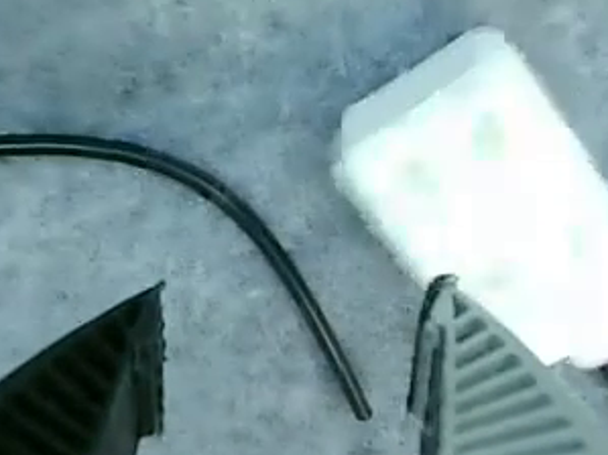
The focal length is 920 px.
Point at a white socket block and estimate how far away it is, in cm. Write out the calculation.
Location: (497, 196)
Edge pixels: (399, 75), (596, 366)
Apparent size = sqrt((596 - 399)**2 + (366 - 75)**2) = 351 px
Real size ~ 5.6 cm
Depth = focal length * real size / apparent size = 920 * 5.6 / 351 = 14.7 cm
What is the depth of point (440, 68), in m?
0.135
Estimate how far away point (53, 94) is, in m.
0.146
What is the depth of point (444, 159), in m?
0.133
